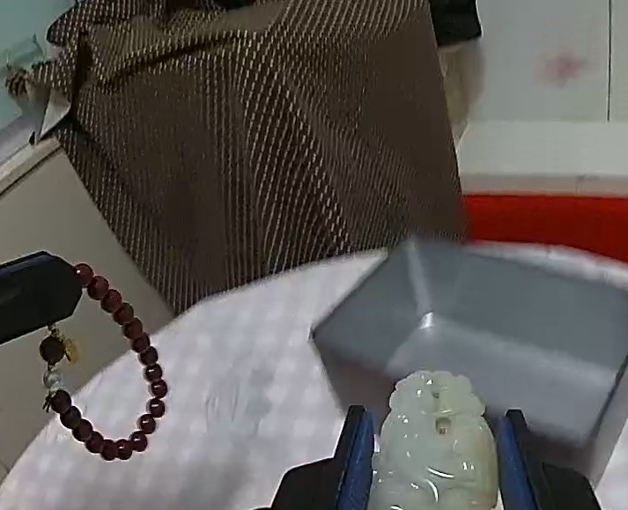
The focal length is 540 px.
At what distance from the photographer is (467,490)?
0.360 feet

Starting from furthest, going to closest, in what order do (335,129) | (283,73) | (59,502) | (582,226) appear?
(582,226) → (335,129) → (283,73) → (59,502)

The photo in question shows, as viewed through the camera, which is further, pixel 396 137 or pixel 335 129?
pixel 396 137

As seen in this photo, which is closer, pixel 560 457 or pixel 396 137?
pixel 560 457

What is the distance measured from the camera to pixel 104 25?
879 mm

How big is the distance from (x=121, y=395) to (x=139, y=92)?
536 mm

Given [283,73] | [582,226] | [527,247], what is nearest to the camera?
[283,73]

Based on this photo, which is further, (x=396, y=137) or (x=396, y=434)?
(x=396, y=137)

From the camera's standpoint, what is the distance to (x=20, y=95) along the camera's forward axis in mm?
845

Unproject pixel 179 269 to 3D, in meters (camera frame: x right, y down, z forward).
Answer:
(-0.256, 0.025, 1.005)

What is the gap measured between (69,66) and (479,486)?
927 millimetres

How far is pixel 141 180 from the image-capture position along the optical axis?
2.903 ft

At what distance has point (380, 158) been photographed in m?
0.85

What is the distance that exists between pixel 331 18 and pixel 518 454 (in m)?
0.75

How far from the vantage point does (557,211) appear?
1.03m

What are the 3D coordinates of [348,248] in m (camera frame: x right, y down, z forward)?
(0.046, -0.008, 0.727)

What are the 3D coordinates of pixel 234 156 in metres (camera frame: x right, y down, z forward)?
(-0.114, -0.138, 0.754)

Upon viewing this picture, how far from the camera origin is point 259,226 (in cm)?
74.6

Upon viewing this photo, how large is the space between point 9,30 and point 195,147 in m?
0.47

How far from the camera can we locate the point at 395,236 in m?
0.88

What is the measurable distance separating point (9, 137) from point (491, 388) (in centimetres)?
92.3

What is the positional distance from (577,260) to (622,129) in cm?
101.5

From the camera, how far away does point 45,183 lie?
0.85m
